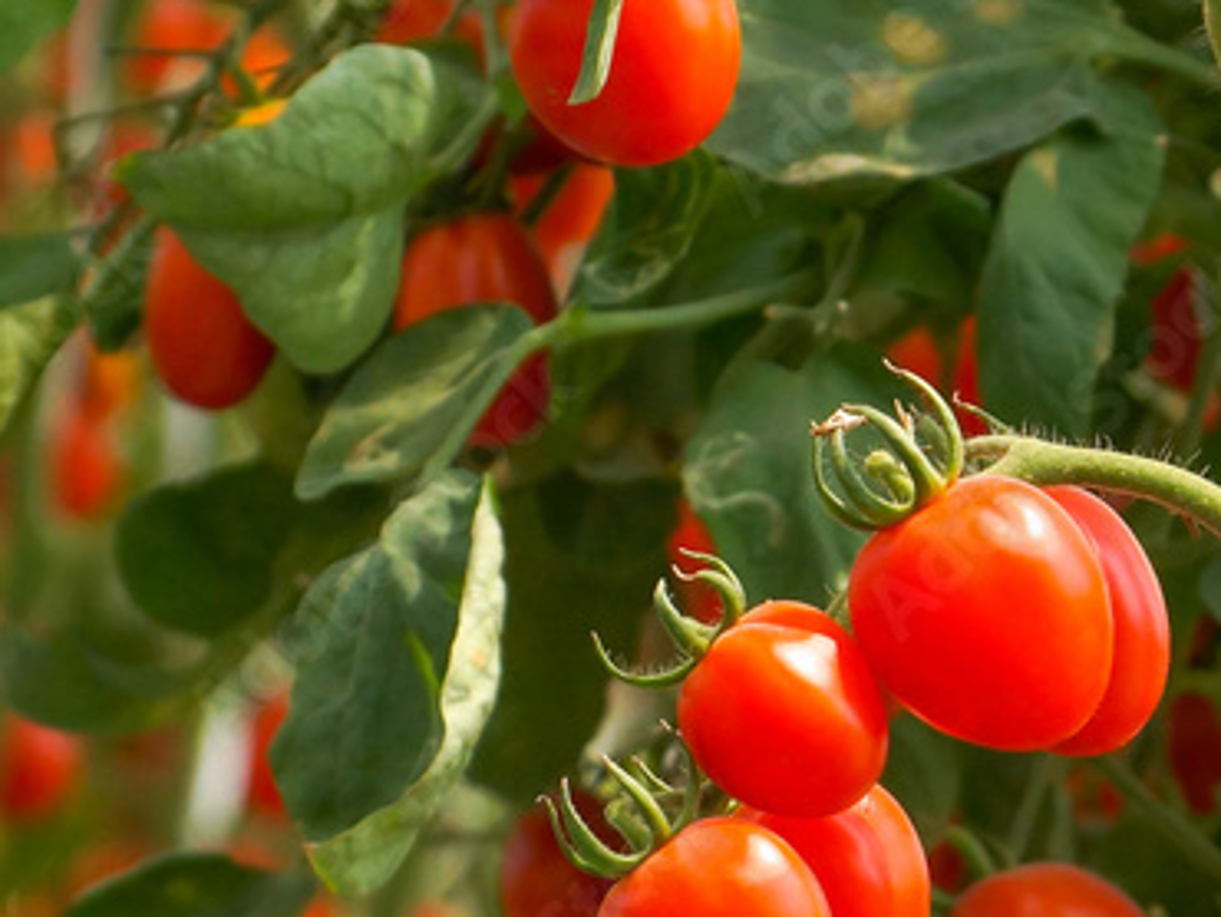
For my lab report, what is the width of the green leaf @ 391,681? 2.5 cm.
